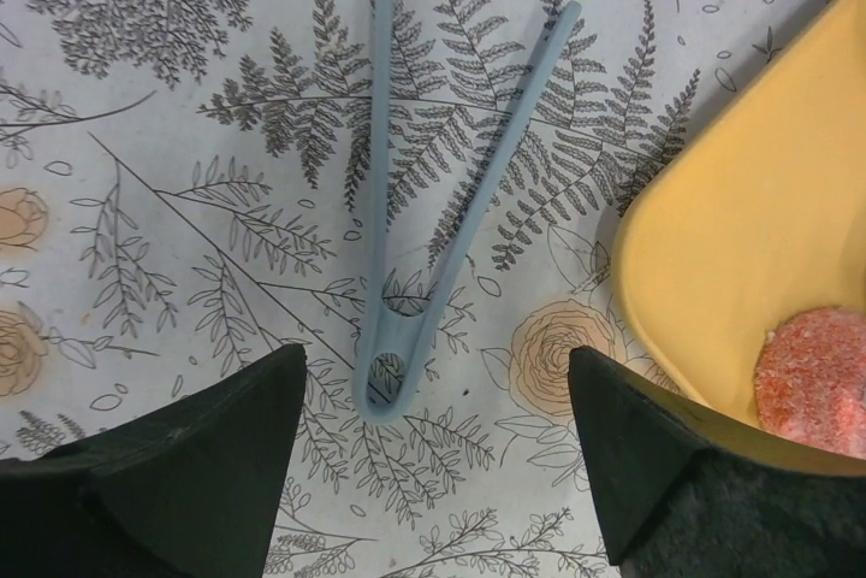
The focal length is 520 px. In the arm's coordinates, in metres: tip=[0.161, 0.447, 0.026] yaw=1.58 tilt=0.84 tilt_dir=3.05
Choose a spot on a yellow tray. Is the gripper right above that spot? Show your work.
Yellow tray: at (769, 229)
Going straight down, the gripper lands at: (432, 351)
Error right in the picture ≈ 0.115 m
Error up in the picture ≈ 0.038 m
Picture right, in the arm's axes = (cos(yaw), sin(yaw)) = (cos(1.58), sin(1.58)) = (-0.009, 1.000)
Picture up, in the arm's axes = (-sin(yaw), cos(yaw)) = (-1.000, -0.009)
Move = error right · picture right + error up · picture up = 0.115 · (-0.009, 1.000) + 0.038 · (-1.000, -0.009) = (-0.039, 0.115) m
Target = tip + move = (0.161, 0.447) + (-0.039, 0.115) = (0.122, 0.562) m
Distance to move = √((-0.039)² + 0.115²) = 0.121 m
Lined up (within 0.02 m)? 0.121 ≥ 0.02, so no
